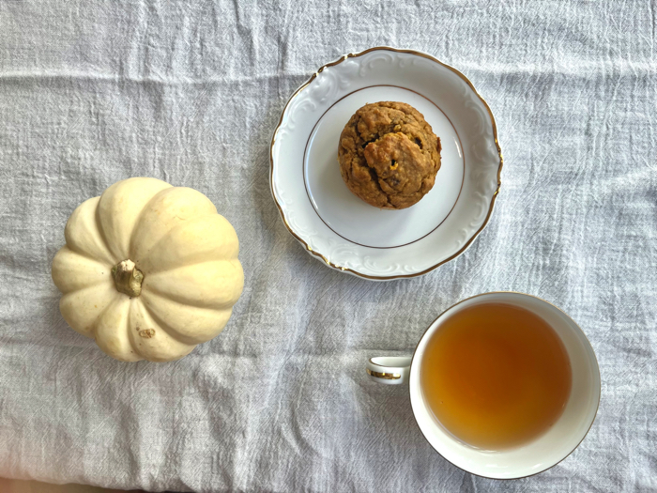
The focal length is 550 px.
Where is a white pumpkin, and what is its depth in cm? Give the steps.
Location: (148, 269)
Endpoints: (53, 271), (240, 269)
Size in pixels = √((240 - 53)² + (271 - 269)²) = 187 px
True size ≈ 10.7 cm
Distance from the camera = focal length × true size / size in pixels = 550 × 10.7 / 187 = 31.5 cm
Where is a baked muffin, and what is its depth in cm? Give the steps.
Location: (389, 155)
Endpoints: (374, 103), (404, 207)
Size in pixels = √((404 - 374)² + (207 - 103)²) = 108 px
True size ≈ 6.4 cm
Distance from the camera = focal length × true size / size in pixels = 550 × 6.4 / 108 = 32.6 cm
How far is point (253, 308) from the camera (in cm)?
36.0
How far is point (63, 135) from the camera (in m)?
0.371
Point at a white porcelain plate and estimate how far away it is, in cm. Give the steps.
Location: (364, 222)
Endpoints: (282, 216), (490, 113)
Size in pixels = √((490 - 282)² + (216 - 113)²) = 232 px
True size ≈ 15.0 cm
Distance from the camera = focal length × true size / size in pixels = 550 × 15.0 / 232 = 35.6 cm
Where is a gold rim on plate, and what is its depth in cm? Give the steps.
Location: (337, 63)
Endpoints: (301, 243), (465, 76)
Size in pixels = √((465 - 301)² + (243 - 76)²) = 234 px
True size ≈ 14.6 cm
Distance from the camera = focal length × true size / size in pixels = 550 × 14.6 / 234 = 34.3 cm
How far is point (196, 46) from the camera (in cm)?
36.5
